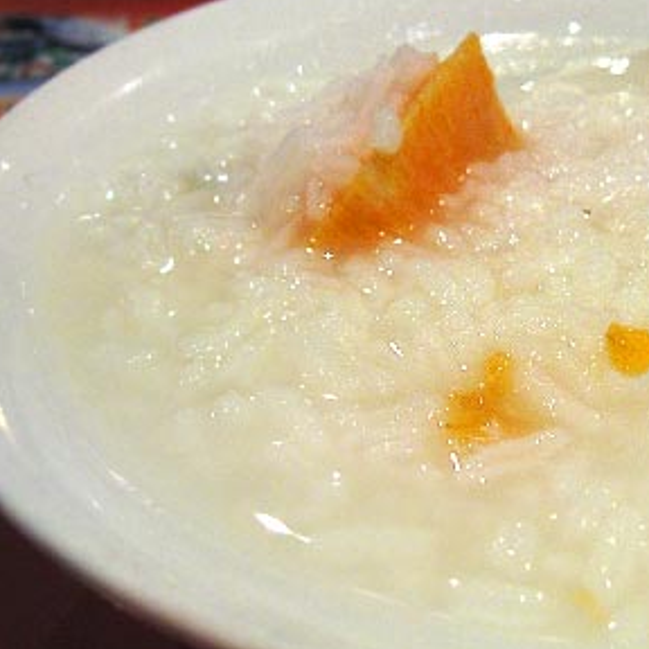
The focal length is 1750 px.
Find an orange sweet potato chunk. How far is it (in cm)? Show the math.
Pixel: (420, 156)
Opposite edges: (332, 253), (492, 73)
Apparent span = √((492 - 332)² + (253 - 73)²) = 241 px
Real span ≈ 3.6 cm
Distance from the camera = focal length × real span / apparent span = 1750 × 3.6 / 241 = 26.1 cm
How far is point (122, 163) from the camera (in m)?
0.28
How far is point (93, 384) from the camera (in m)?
0.23
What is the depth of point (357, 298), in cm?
24.4
